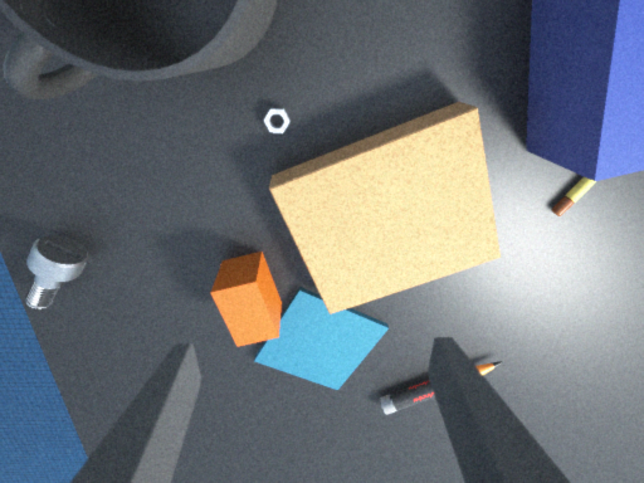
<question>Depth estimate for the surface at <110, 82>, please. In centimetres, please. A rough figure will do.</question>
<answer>20 cm.</answer>
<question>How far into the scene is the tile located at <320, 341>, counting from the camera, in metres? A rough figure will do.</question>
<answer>0.29 m.</answer>
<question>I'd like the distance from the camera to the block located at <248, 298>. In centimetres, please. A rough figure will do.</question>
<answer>23 cm.</answer>
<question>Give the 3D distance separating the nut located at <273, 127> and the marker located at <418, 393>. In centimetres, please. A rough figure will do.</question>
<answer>26 cm.</answer>
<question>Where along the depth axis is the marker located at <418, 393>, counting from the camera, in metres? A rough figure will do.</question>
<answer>0.32 m.</answer>
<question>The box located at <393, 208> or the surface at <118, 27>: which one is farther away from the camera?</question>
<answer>The box located at <393, 208>.</answer>
